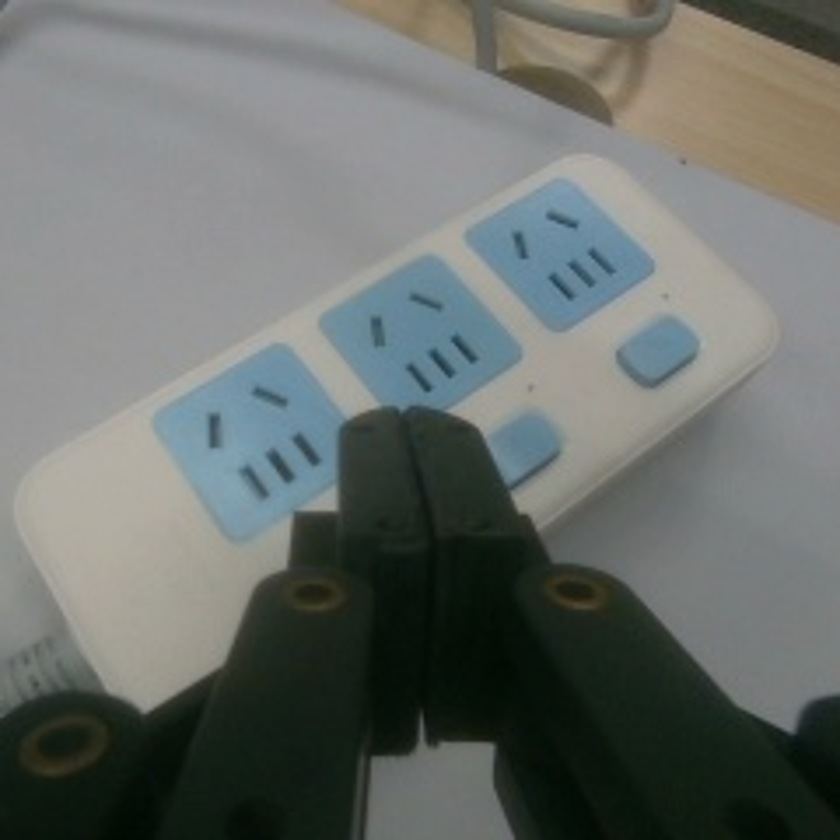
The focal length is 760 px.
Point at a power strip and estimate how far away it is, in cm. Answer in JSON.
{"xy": [561, 323], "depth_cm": 17.1}
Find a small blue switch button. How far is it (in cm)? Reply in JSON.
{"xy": [663, 348], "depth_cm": 16.8}
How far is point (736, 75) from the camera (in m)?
0.28
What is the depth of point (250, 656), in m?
0.06
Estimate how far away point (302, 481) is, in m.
0.15
